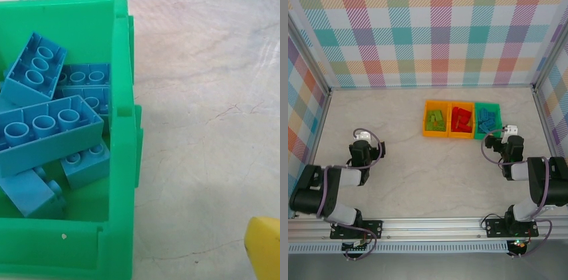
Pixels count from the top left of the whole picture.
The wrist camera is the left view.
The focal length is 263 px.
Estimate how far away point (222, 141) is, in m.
0.20
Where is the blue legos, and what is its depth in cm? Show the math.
Location: (39, 128)
Edges: (36, 104), (50, 160)
Apparent size = sqrt((50 - 36)^2 + (160 - 104)^2) = 58 px
Physical size ≈ 3.5 cm
Depth = focal length * physical size / apparent size = 263 * 3.5 / 58 = 15.9 cm
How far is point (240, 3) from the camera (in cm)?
34.0
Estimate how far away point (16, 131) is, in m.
0.15
